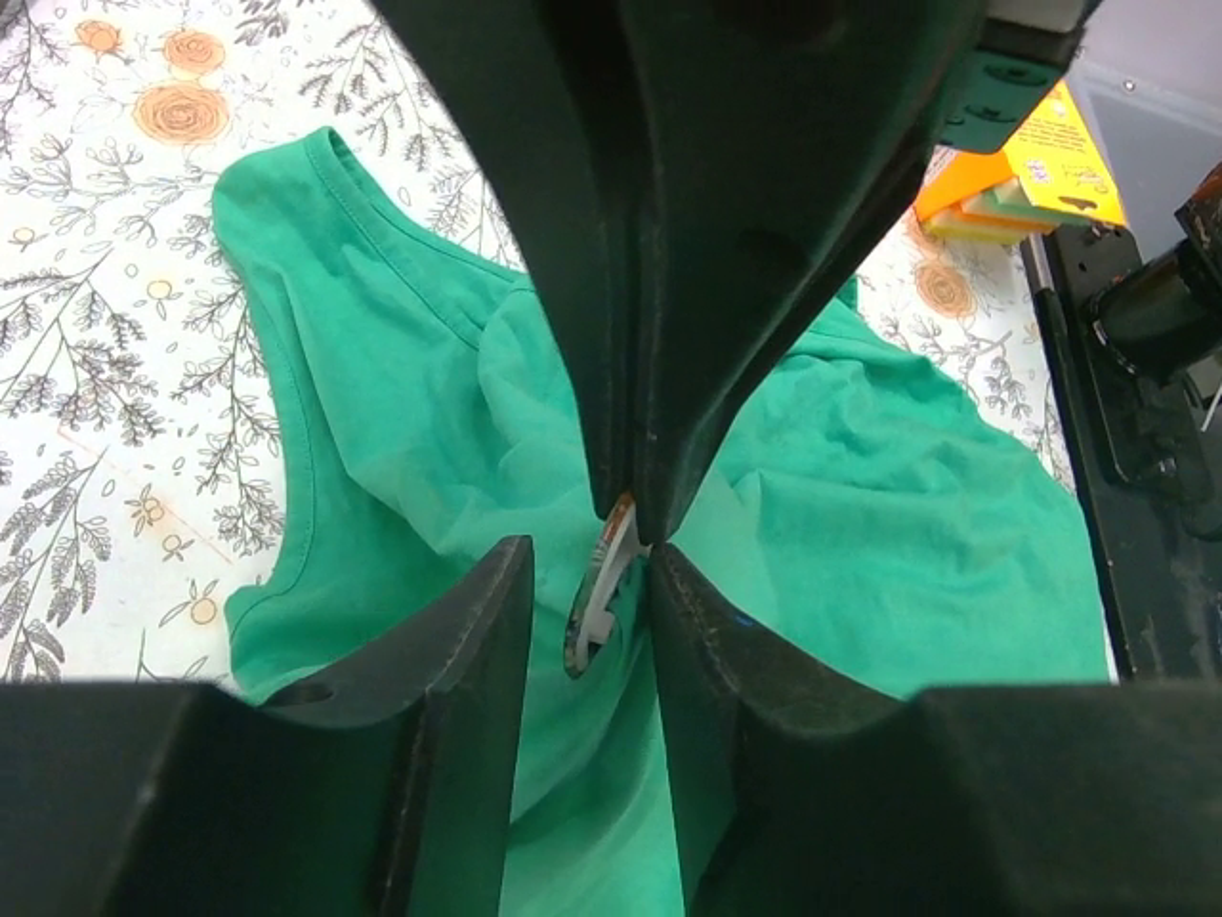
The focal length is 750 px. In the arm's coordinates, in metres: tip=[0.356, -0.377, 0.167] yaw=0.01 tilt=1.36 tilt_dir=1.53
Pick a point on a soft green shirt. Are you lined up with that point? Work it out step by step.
Soft green shirt: pixel (867, 516)
Going straight down, the gripper lands at: (589, 556)
Gap right in the picture ≈ 0.156 m
Gap up in the picture ≈ 0.078 m
Picture right, in the arm's axes = (cos(yaw), sin(yaw)) = (cos(0.01), sin(0.01)) = (1.000, 0.010)
Picture up, in the arm's axes = (-sin(yaw), cos(yaw)) = (-0.010, 1.000)
Move = gap right × picture right + gap up × picture up = 0.156 × (1.000, 0.010) + 0.078 × (-0.010, 1.000) = (0.155, 0.080) m
New position = tip + move = (0.356, -0.377) + (0.155, 0.080) = (0.511, -0.297) m
Length of the move = √(0.155² + 0.080²) = 0.174 m
Lined up (within 0.02 m)? 0.174 ≥ 0.02, so no
